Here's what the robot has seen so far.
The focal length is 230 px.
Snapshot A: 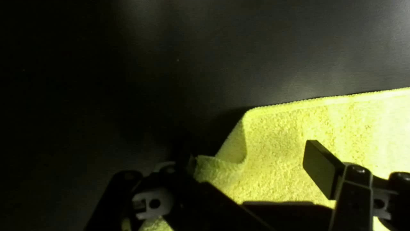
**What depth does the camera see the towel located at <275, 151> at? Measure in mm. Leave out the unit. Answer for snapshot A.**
177

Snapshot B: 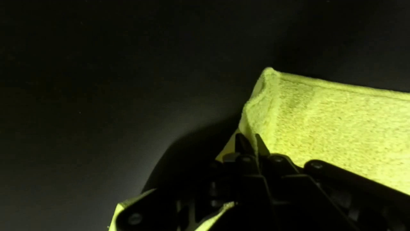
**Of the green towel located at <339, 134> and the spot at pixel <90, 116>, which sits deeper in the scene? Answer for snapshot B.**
spot at pixel <90, 116>

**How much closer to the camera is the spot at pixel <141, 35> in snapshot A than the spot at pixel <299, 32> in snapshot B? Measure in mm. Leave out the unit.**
45

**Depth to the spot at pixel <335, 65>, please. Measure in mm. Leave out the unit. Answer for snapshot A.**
178

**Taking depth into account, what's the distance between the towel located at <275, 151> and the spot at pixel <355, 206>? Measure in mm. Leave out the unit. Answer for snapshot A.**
91

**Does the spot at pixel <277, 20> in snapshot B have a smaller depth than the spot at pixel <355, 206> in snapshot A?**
nope

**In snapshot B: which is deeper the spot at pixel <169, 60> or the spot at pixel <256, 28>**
spot at pixel <169, 60>

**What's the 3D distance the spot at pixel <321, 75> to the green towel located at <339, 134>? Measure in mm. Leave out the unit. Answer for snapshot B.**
50

